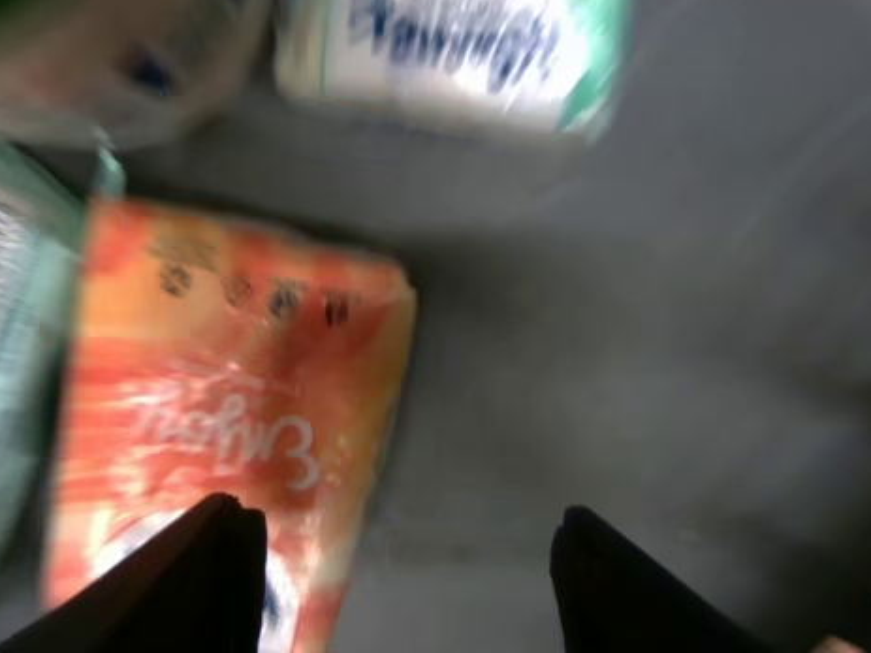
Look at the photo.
Q1. how should u move the fingers to reach the white-and-green package at column 448, row 42 (side, height, depth)
A1. 0.008 metres right, 0.069 metres up and 0.031 metres forward

Q2. In the direction the gripper is pointing, how far off is the orange packet at column 234, row 409?
A2. ~0.022 metres

Q3. Can you confirm the orange packet at column 234, row 409 lies to the right of the end effector? Reply YES or NO.
A3. NO

Q4. My hand camera: how far up or down to the orange packet at column 234, row 409 from my aim?
A4. 0.008 metres up

